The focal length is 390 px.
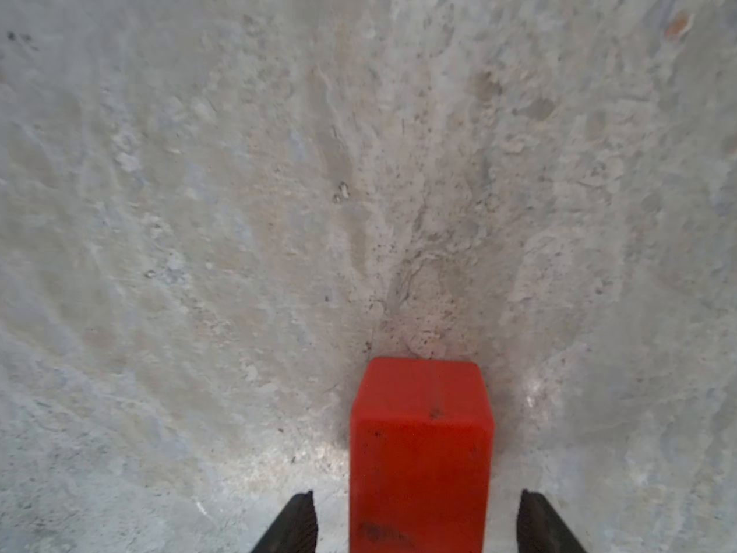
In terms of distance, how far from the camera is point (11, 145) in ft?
0.372

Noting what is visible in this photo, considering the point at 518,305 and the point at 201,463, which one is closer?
the point at 518,305

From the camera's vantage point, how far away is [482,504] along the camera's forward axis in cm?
7.8

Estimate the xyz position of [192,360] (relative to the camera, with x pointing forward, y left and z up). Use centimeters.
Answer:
(11.7, 4.8, -2.2)

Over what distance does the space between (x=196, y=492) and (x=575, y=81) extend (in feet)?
0.488

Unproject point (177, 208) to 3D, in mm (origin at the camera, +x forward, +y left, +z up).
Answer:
(109, 49, 16)

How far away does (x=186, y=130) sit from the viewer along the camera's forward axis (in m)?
0.105

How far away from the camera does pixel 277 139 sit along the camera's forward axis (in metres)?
0.102

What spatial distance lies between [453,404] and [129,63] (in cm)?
10.8

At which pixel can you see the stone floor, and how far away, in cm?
(180,158), 10.7 cm

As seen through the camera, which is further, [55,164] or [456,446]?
[55,164]

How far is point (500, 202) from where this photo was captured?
0.095m

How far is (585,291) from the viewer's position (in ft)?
0.312

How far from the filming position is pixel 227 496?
123 millimetres

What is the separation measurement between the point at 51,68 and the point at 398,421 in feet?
0.378

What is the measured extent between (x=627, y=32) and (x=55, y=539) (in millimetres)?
212

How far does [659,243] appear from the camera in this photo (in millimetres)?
90

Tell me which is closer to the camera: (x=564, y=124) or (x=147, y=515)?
(x=564, y=124)
